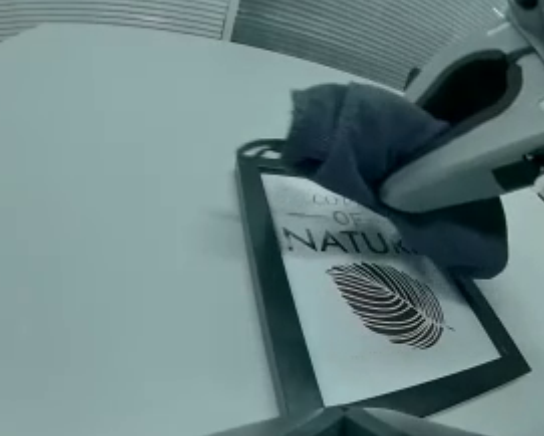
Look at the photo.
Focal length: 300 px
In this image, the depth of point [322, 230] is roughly 19 cm.
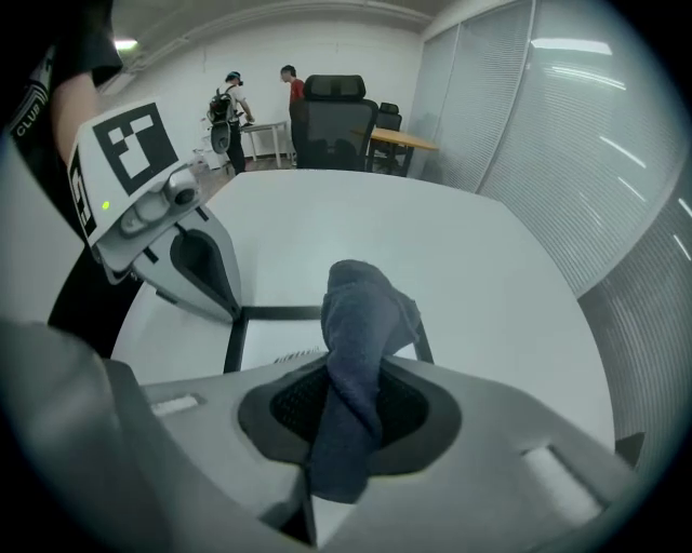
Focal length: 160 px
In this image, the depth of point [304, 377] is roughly 7 cm.
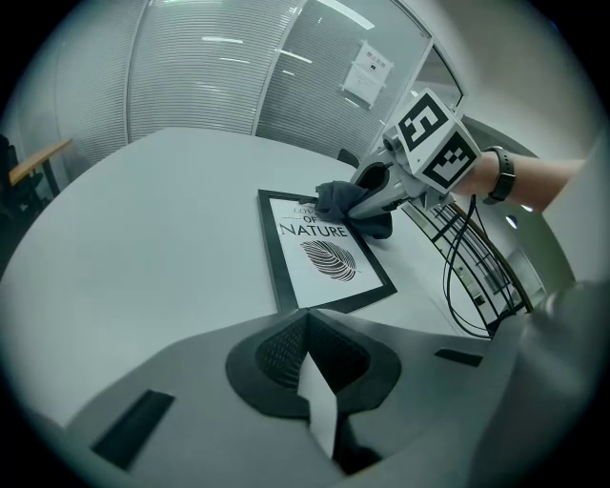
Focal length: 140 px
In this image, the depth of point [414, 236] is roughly 37 cm.
